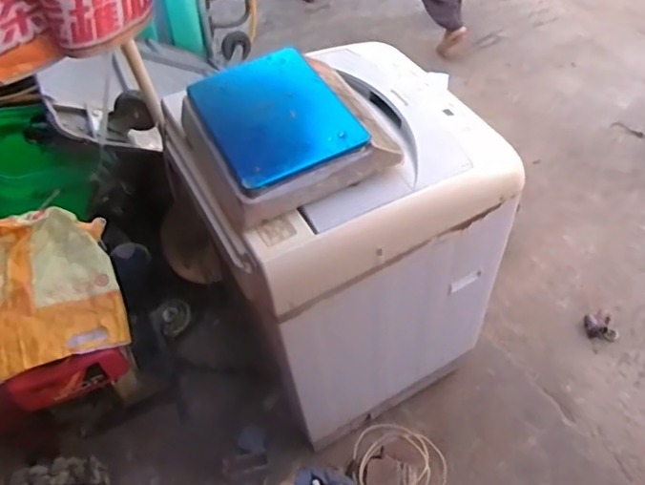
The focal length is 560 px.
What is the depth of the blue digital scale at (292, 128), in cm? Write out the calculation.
Opposite edges: (198, 167), (357, 97)
Real size ≈ 30.8 cm
Size in the image = √((357 − 198)² + (167 − 97)²) = 174 px
Depth = focal length × real size / size in the image = 560 × 30.8 / 174 = 99.1 cm
